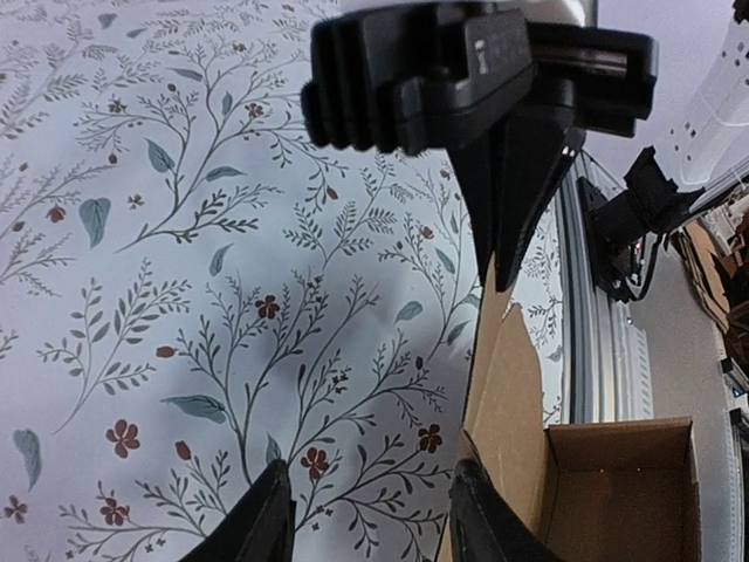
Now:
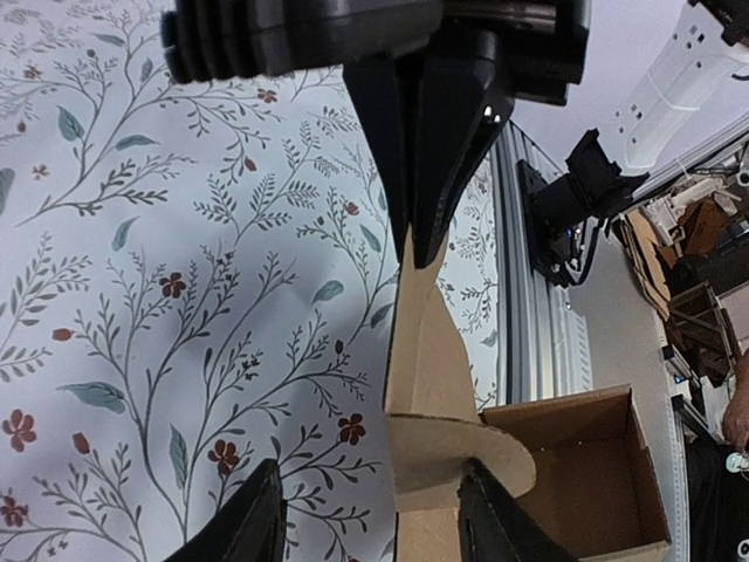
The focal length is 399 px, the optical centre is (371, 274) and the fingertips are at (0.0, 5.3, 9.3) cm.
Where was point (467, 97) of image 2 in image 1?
[548, 140]
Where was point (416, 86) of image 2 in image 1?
[503, 130]
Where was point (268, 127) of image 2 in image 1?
[346, 156]
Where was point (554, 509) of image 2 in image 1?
[605, 533]
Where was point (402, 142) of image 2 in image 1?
[488, 180]
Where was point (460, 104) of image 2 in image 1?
[541, 146]
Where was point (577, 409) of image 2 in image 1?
[638, 435]
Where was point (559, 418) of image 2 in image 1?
[621, 443]
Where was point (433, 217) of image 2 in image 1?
[515, 246]
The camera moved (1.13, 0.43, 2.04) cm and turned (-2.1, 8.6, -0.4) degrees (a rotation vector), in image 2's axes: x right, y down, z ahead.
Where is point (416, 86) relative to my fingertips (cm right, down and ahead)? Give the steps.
Same point in image 1: (503, 130)
Lens distortion: too large to triangulate
Estimated depth: about 11.9 cm
Right of the camera: about 1.4 cm
Down from the camera: about -6.1 cm
Offset = (right, down, depth) - fingertips = (1.4, -6.1, 11.9) - (0.0, 5.3, 9.3) = (1.4, -11.4, 2.6) cm
Would closing now pinch that exact spot? no
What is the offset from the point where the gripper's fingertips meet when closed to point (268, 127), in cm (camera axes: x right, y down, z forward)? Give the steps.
Same point in image 1: (346, 156)
Lens distortion: too large to triangulate
Estimated depth: about 27.5 cm
Right of the camera: about -7.6 cm
Down from the camera: about -10.9 cm
Offset = (right, down, depth) - fingertips = (-7.6, -10.9, 27.5) - (0.0, 5.3, 9.3) = (-7.6, -16.2, 18.2) cm
Would closing now pinch that exact spot? no
